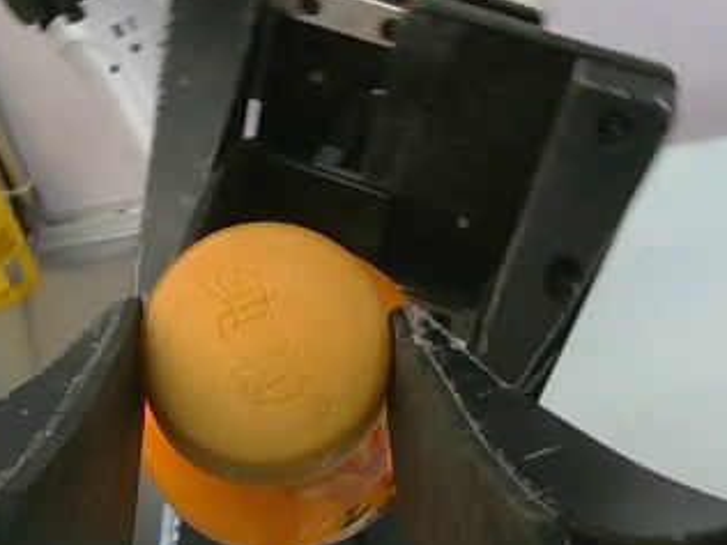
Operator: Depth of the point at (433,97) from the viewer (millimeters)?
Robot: About 194 millimeters.
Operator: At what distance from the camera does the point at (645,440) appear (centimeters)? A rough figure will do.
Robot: About 62 centimeters.
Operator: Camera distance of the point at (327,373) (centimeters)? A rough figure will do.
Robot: About 13 centimeters.
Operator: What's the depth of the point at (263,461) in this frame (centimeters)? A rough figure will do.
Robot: About 13 centimeters.
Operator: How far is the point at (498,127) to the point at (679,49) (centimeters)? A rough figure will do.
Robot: About 74 centimeters.
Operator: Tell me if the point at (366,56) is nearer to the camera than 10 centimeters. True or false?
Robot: False.
